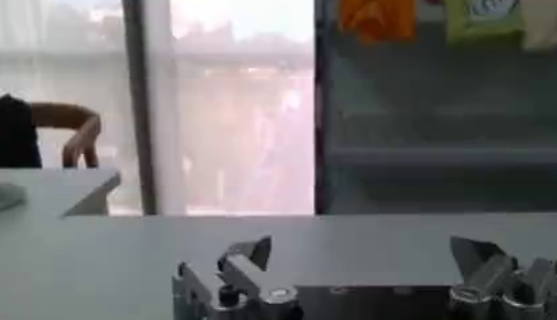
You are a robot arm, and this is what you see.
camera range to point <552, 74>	1.38 metres.
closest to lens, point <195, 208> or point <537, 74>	Point <537, 74>.
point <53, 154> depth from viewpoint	1.84 metres.
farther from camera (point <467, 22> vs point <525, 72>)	Point <525, 72>.
